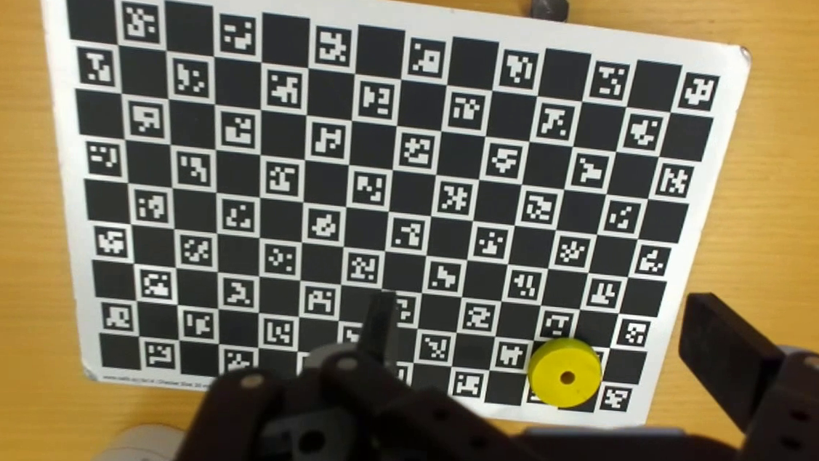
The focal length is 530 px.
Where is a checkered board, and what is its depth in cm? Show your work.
Location: (331, 147)
Edge pixels: (61, 170), (700, 230)
Size in the image = √((700 − 61)² + (230 − 170)²) = 642 px
Real size ≈ 29.8 cm
Distance from the camera = focal length × real size ÷ size in the image = 530 × 29.8 ÷ 642 = 24.6 cm
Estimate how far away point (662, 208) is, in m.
0.251
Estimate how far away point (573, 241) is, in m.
0.256
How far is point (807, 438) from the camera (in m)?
0.086
